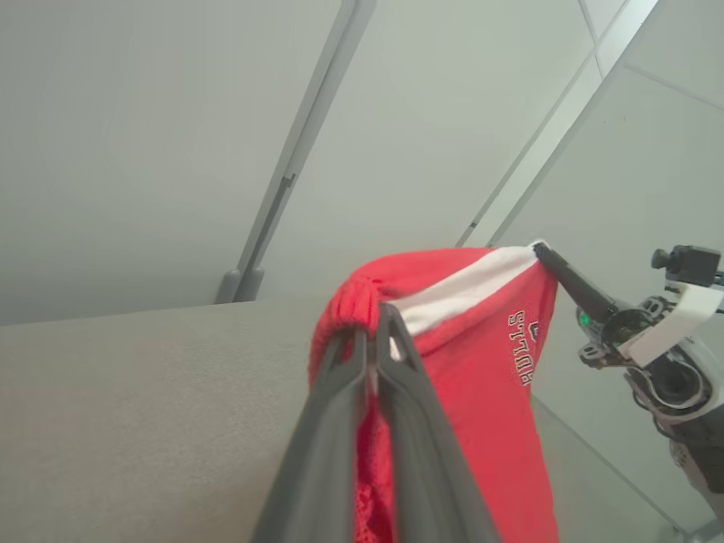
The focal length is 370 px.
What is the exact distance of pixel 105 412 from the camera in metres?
0.349

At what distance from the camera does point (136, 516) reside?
0.286 meters

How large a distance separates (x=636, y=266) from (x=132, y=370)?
3.432 feet

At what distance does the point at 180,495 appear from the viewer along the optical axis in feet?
1.032

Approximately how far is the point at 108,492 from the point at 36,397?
118 millimetres

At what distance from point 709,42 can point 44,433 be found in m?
1.303

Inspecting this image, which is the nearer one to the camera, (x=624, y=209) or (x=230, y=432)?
(x=230, y=432)

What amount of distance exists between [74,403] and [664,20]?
128.2 cm

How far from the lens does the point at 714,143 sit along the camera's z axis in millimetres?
776

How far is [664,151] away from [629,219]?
0.167 metres

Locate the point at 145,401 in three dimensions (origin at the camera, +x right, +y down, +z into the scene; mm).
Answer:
(-222, 133, 377)

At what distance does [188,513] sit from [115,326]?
0.248 meters

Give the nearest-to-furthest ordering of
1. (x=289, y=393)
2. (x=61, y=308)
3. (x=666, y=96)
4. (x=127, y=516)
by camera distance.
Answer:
(x=127, y=516)
(x=289, y=393)
(x=61, y=308)
(x=666, y=96)

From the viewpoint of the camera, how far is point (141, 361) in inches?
16.55

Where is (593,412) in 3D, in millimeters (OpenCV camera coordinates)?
(593, 361, 904)

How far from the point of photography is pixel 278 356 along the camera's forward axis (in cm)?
53.5

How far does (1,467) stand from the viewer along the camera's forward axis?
0.888 ft

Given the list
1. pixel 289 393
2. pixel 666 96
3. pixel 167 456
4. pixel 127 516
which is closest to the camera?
pixel 127 516

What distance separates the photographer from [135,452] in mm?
328

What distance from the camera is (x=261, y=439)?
1.317 feet

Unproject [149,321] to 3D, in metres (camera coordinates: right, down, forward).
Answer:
(-0.273, 0.065, 0.481)

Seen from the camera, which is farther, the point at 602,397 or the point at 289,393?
the point at 602,397

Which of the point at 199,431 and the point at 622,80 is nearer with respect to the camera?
the point at 199,431
